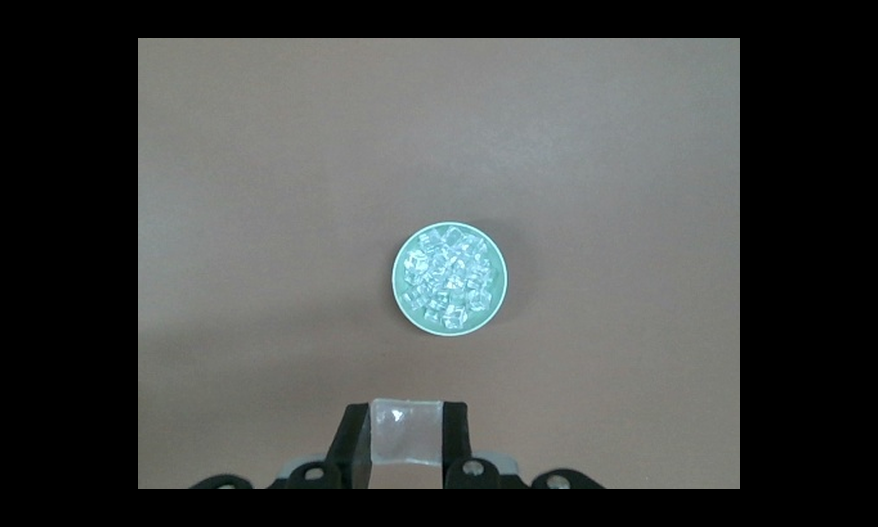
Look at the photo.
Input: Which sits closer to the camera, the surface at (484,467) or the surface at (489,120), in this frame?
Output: The surface at (484,467)
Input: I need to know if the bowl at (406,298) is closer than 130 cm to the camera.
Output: Yes
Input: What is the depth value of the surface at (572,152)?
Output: 61.3 cm
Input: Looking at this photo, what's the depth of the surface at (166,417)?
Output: 65.9 cm
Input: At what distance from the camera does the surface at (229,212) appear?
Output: 62.8 cm
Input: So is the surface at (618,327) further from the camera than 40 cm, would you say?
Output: Yes
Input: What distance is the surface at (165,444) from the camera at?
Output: 66.3 cm
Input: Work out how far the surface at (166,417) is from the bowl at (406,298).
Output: 36.6 cm
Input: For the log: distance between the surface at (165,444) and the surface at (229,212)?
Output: 32.4 cm
